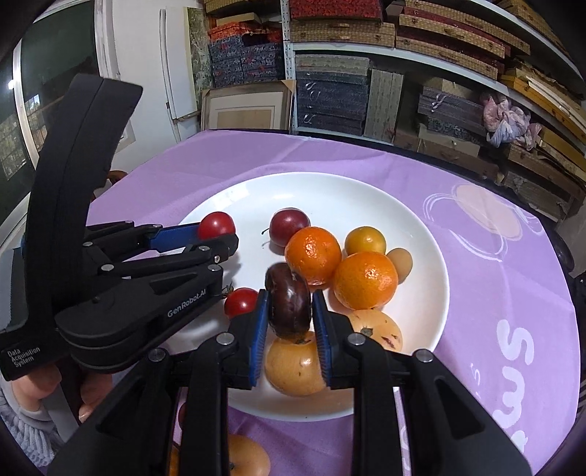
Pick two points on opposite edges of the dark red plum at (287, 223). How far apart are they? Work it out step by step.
Physical span ≈ 3.8 cm
Edges: (270, 238), (302, 211)
Span in pixels = √((302 − 270)² + (238 − 211)²) = 42 px
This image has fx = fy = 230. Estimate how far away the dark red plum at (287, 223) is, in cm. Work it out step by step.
Distance = focal length × physical span / span in pixels = 230 × 3.8 / 42 = 20.8 cm
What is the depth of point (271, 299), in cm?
10.9
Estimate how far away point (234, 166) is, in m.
0.39
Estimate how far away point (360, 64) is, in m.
0.82
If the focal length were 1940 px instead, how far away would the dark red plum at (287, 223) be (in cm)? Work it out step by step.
Distance = focal length × physical span / span in pixels = 1940 × 3.8 / 42 = 175.5 cm
